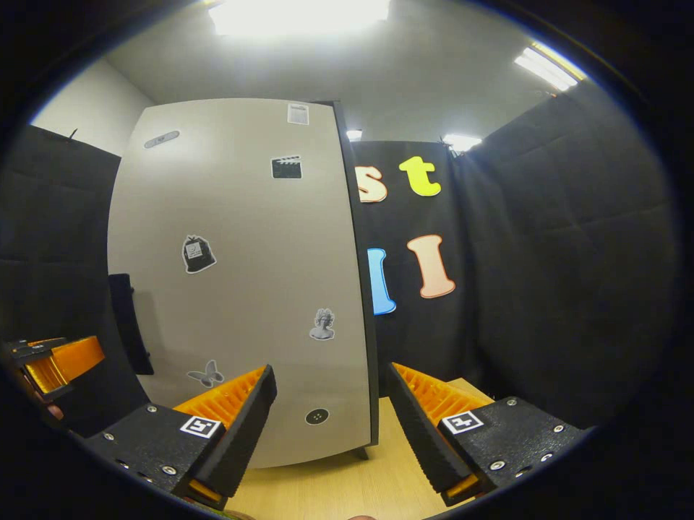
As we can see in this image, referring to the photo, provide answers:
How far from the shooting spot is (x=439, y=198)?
1062 mm

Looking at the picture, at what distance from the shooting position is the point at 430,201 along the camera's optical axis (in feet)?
3.449

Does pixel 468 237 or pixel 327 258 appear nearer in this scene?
pixel 327 258

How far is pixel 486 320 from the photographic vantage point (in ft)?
2.861

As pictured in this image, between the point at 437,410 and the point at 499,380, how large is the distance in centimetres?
109.0

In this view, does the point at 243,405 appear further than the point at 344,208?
No

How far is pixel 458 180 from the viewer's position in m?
1.103

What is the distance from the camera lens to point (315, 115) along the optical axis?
0.323m

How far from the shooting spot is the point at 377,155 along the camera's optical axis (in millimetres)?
1109

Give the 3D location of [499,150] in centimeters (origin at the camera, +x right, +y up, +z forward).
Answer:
(75.5, 60.1, 82.9)

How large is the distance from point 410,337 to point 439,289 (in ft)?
0.847

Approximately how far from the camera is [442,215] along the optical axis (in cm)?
103.5

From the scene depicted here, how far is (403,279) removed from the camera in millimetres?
933

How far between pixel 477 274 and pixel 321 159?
925 mm

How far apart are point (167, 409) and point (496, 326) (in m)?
1.097

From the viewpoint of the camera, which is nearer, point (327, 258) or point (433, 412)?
point (433, 412)

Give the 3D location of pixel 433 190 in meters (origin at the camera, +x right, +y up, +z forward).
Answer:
(0.442, 0.399, 1.074)
